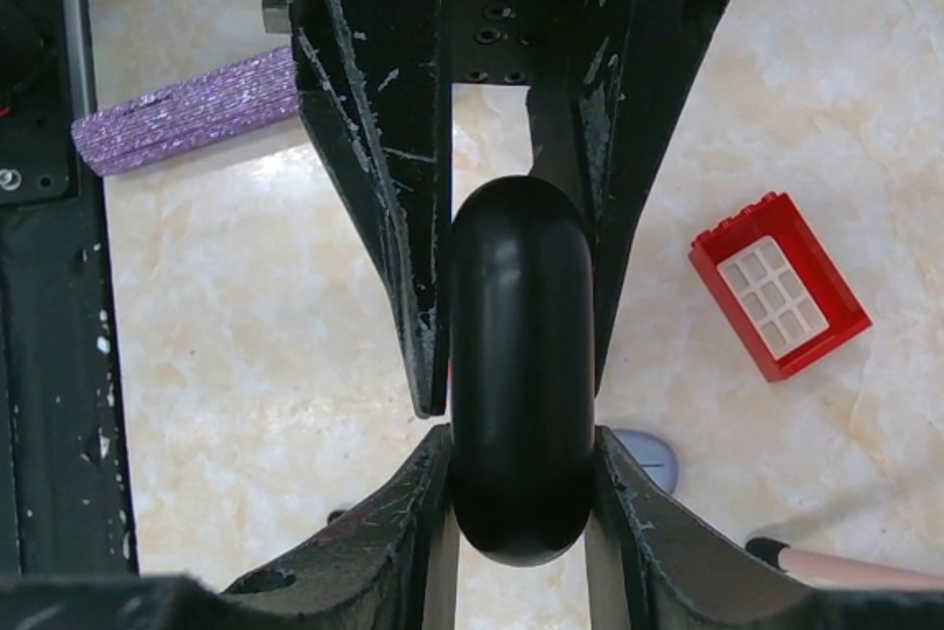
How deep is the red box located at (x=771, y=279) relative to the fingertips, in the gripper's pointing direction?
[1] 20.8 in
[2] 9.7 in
[2]

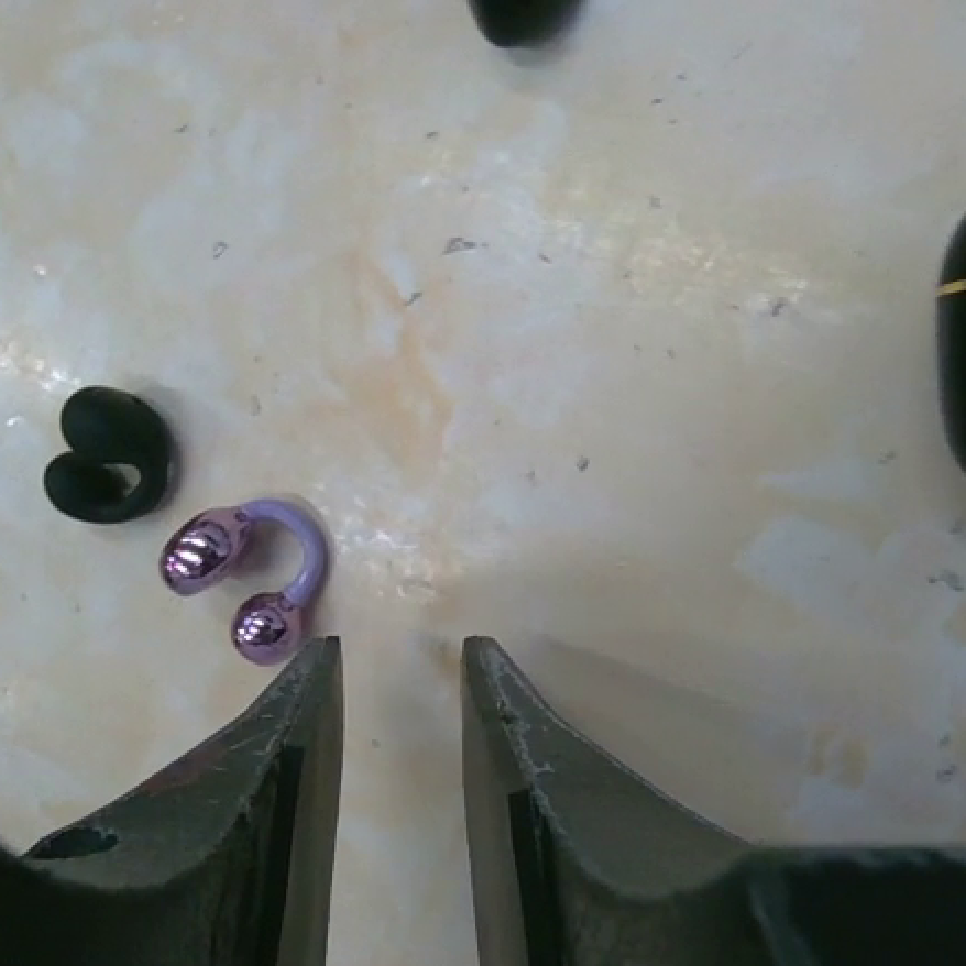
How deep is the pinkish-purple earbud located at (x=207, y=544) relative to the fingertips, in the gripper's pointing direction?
1.0 in

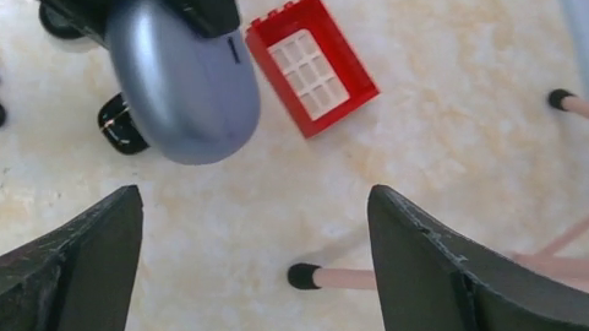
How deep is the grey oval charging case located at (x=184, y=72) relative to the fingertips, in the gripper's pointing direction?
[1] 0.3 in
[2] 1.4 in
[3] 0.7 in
[2]

